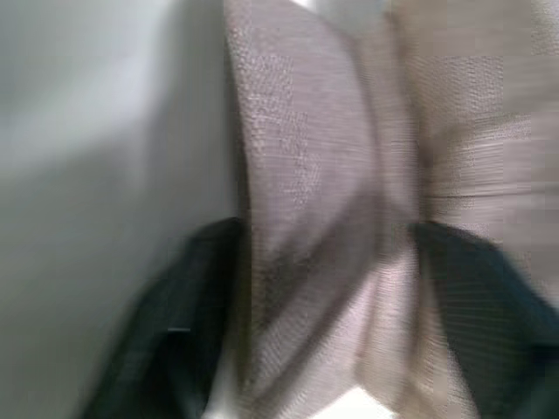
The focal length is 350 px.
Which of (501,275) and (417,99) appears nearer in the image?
(501,275)

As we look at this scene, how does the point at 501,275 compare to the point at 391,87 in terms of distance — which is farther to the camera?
the point at 391,87

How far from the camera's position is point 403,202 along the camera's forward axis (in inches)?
4.21

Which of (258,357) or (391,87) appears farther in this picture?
(391,87)

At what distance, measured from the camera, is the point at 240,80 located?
81 millimetres

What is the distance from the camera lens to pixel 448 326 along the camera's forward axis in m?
0.083

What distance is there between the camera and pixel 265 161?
8.1 cm

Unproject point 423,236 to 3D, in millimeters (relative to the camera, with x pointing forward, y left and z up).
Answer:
(89, -38, -7)

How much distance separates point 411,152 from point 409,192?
0.53 inches

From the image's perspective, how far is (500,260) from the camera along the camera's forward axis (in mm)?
72

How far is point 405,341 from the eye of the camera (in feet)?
0.334

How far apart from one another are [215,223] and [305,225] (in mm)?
23

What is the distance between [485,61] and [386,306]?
78 mm

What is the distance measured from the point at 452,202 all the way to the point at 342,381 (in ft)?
0.207

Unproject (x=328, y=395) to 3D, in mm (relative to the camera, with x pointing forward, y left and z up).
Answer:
(98, -15, -54)

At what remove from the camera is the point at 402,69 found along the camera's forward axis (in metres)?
0.115

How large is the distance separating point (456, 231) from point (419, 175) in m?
0.030

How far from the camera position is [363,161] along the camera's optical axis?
0.104m

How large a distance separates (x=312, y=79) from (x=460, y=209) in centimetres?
5.8

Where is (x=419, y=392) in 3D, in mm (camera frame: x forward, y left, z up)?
(102, -43, -55)

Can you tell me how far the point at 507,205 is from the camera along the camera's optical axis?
3.86 inches
